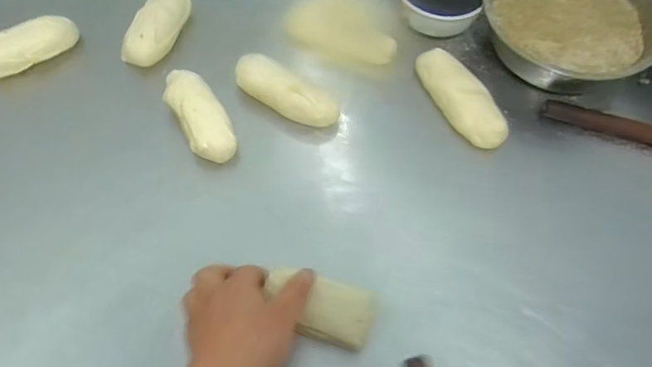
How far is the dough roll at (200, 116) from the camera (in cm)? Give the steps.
Edges: (173, 69), (225, 162)
Physical span ≈ 11.4 cm
Span in the image = √((225 − 173)² + (162 − 69)²) = 107 px
Focal length ≈ 550 px
Distance = focal length × physical span / span in the image = 550 × 11.4 / 107 = 58.6 cm
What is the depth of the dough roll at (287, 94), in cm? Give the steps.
Edges: (237, 62), (335, 123)
Physical span ≈ 12.7 cm
Span in the image = √((335 − 237)² + (123 − 62)²) = 115 px
Distance = focal length × physical span / span in the image = 550 × 12.7 / 115 = 60.7 cm
